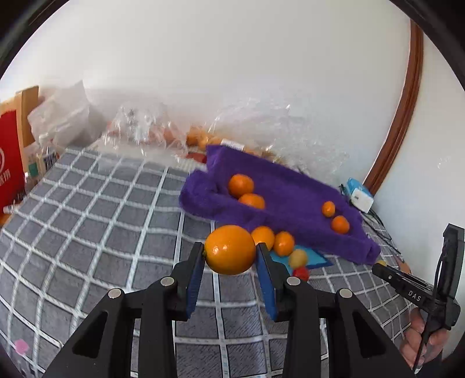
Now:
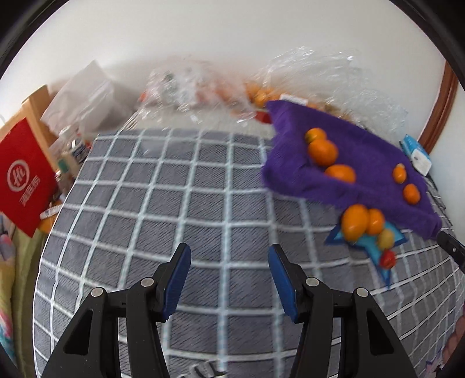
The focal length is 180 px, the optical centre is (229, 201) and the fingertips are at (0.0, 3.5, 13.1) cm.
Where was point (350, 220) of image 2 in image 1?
[253, 238]
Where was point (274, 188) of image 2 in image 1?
[186, 207]
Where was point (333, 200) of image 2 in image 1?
[242, 223]
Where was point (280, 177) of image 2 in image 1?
[191, 199]
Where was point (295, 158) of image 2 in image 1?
[205, 185]
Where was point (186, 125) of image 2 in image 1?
[135, 155]
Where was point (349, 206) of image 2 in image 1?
[255, 228]
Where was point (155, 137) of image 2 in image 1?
[109, 159]
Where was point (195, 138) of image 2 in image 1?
[139, 166]
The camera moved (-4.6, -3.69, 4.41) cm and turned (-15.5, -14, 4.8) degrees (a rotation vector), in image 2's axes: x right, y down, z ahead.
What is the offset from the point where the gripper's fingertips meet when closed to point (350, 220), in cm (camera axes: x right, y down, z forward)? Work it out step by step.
In image 1: (253, 238)
Lens distortion: too large to triangulate
Estimated depth: about 15.6 cm
Right of the camera: about 12.7 cm
Down from the camera: about 1.9 cm
From the fingertips = (right, down, depth) - fingertips = (12.7, 1.9, 15.6) - (0.0, 3.5, 13.1) = (12.7, -1.6, 2.5) cm
Would closing now pinch that exact spot? no
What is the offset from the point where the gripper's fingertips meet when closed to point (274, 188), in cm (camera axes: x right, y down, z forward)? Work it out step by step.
In image 1: (186, 207)
Lens distortion: small
Corrected for the turn = (186, 207) rotated by (15.5, 14, -4.8) degrees = (229, 160)
Parallax in x = 229 - 274 = -45 px
Pixels from centre = 229 - 229 = 0 px
Depth = (focal length * move right - pixels from centre * move ahead) / parallax = (180 * (-4.6) - 0 * 4.41) / (-45) = (-828 - 0) / (-45) = -828 / (-45) = 18.4 cm
Right of the camera = (x - centre x) * depth / focal length = (274 - 229) * 18.4 / 180 = 4.6 cm
Down from the camera = (y - centre y) * depth / focal length = (188 - 201) * 18.4 / 180 = -1.3 cm
From the fingertips = (right, down, depth) - fingertips = (4.6, -1.3, 18.4) - (0.0, 3.5, 13.1) = (4.6, -4.8, 5.3) cm
Would closing now pinch that exact spot? no
